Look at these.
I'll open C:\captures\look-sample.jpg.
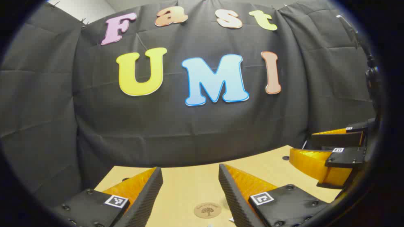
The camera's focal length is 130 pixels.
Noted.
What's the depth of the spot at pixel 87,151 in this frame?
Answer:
approximately 27.3 inches
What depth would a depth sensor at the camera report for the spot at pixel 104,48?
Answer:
approximately 26.6 inches
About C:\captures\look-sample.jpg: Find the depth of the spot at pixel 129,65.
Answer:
approximately 27.8 inches
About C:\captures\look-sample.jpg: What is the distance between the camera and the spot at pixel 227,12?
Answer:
approximately 30.6 inches
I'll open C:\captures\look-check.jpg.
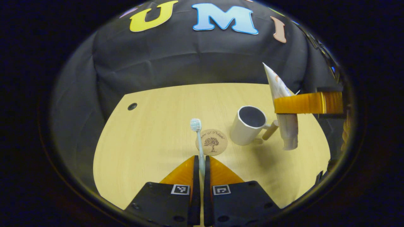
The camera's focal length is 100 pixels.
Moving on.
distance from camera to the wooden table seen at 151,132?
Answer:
approximately 11.7 inches
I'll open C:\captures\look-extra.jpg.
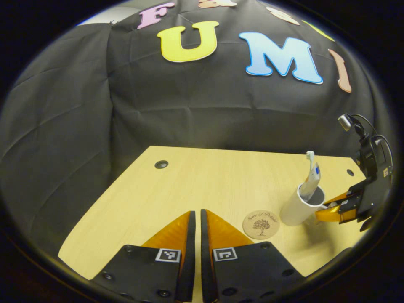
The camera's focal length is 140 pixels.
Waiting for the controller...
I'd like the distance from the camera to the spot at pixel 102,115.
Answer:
approximately 26.5 inches
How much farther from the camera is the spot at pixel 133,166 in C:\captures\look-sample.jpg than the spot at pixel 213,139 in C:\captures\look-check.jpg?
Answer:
19.2 inches
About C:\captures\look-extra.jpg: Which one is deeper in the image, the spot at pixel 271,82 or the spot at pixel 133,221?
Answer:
the spot at pixel 271,82
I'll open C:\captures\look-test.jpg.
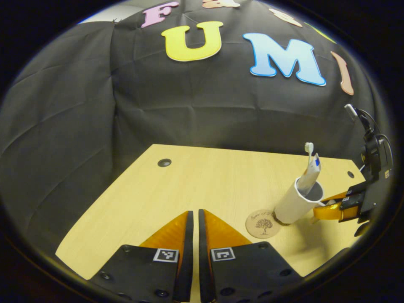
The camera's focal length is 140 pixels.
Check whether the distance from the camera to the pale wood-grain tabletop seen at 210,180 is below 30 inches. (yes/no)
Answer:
yes
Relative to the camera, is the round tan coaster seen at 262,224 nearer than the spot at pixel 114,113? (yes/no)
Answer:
yes
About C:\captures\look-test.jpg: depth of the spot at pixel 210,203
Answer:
approximately 12.2 inches
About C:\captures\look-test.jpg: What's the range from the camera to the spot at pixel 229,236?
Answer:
approximately 3.4 inches
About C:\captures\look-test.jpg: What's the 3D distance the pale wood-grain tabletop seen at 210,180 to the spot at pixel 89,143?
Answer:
approximately 30.2 inches
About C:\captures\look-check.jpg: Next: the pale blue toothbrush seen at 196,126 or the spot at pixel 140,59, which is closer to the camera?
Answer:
the pale blue toothbrush seen at 196,126
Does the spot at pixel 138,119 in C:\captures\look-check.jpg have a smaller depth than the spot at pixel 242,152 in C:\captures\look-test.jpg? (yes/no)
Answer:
yes
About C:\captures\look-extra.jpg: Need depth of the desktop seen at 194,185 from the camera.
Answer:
approximately 14.7 inches
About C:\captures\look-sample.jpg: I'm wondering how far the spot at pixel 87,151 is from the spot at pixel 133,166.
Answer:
approximately 17.1 inches
